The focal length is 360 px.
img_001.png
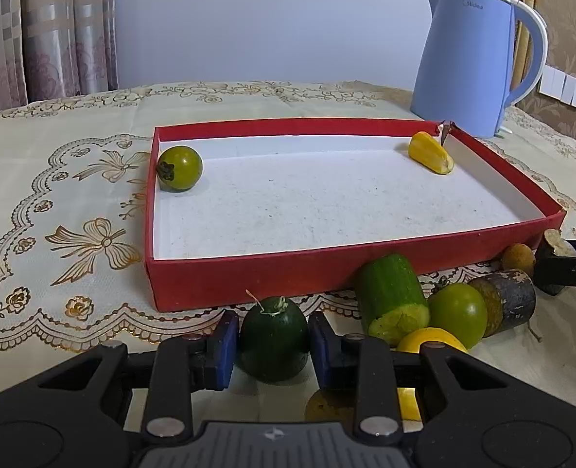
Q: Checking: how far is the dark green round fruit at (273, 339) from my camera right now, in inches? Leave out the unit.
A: 5.1
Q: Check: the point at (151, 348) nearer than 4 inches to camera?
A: no
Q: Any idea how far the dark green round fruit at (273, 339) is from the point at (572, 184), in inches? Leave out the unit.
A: 20.0
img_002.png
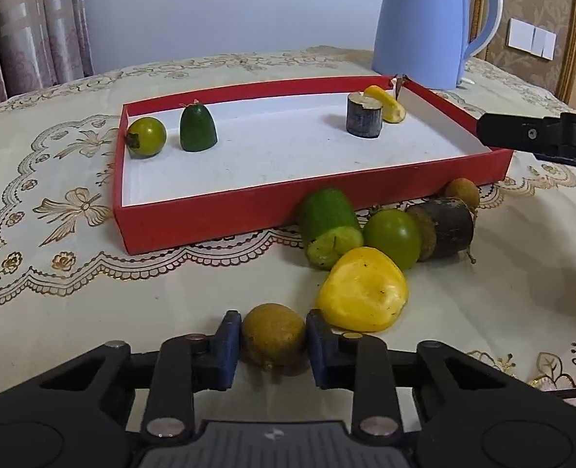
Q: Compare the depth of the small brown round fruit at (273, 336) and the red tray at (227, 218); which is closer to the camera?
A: small brown round fruit
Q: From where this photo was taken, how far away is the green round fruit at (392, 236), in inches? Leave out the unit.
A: 7.5
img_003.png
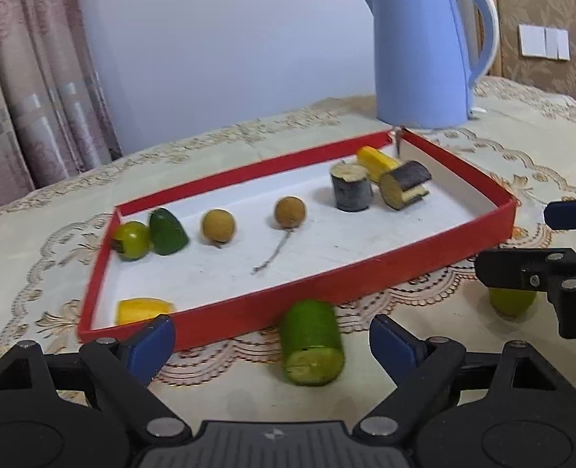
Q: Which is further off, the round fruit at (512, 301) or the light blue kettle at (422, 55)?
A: light blue kettle
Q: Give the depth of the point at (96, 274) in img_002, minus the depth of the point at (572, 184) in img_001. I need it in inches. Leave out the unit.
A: -8.2
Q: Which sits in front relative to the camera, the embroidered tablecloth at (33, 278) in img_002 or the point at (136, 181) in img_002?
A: embroidered tablecloth at (33, 278) in img_002
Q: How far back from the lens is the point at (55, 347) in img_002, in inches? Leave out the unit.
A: 6.0
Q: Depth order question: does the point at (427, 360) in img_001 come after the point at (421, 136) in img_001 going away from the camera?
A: no
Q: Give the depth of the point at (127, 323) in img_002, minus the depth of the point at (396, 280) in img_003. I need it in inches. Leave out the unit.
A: -2.4
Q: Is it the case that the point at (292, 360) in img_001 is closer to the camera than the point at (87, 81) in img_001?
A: yes
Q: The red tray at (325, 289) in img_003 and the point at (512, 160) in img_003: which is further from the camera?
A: point at (512, 160) in img_003
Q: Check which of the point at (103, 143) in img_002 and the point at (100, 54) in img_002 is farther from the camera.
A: point at (100, 54) in img_002
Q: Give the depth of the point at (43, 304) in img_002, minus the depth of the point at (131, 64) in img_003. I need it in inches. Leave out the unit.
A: -37.7
